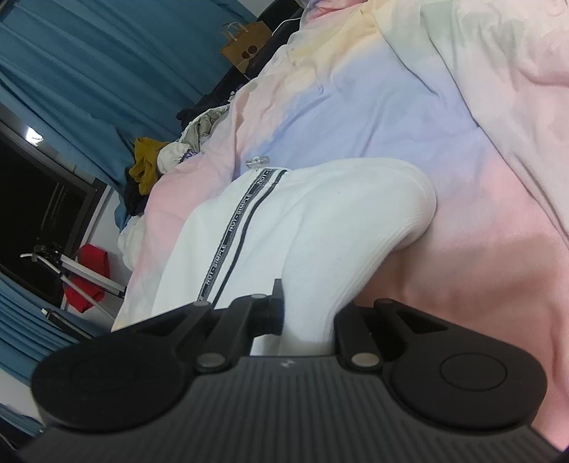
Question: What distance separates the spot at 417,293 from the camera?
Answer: roughly 0.134 metres

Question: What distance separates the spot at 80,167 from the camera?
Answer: roughly 1.038 metres

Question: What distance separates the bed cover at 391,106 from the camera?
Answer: roughly 0.202 metres

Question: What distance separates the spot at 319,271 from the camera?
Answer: roughly 0.096 metres

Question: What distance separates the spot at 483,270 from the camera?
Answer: roughly 0.112 metres

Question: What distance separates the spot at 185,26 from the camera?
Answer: roughly 1.159 metres

